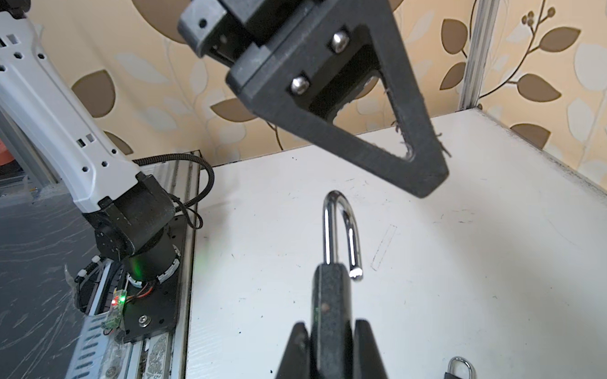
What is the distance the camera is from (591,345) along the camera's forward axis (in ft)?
1.103

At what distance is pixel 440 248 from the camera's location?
46.0cm

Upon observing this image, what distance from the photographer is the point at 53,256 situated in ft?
1.779

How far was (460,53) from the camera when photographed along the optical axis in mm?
741

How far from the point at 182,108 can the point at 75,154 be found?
1.156ft

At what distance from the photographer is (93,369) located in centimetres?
39.8

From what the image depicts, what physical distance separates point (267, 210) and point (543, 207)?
48.2 centimetres

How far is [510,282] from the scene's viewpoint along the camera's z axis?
404 mm

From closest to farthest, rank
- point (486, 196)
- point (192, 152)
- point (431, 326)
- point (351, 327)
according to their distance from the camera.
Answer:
point (351, 327) < point (431, 326) < point (486, 196) < point (192, 152)

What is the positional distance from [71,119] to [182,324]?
264 mm

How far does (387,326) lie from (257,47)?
36.6cm

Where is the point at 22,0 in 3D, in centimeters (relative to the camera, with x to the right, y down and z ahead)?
(-27.5, -17.6, 31.7)

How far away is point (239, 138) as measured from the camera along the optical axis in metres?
0.750

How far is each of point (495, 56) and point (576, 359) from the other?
63.9 centimetres

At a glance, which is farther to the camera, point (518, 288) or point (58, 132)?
point (518, 288)

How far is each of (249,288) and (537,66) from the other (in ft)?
2.317

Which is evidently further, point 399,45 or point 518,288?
point 518,288

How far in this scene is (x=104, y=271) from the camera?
1.615 feet

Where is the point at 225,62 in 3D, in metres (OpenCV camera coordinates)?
(-0.030, -0.047, 0.120)

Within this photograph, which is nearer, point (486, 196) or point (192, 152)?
point (486, 196)

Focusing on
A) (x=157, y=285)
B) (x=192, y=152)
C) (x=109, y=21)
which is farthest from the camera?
(x=192, y=152)

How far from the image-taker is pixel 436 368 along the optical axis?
346 millimetres

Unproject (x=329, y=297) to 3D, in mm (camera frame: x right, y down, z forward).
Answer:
(8, 30, 93)
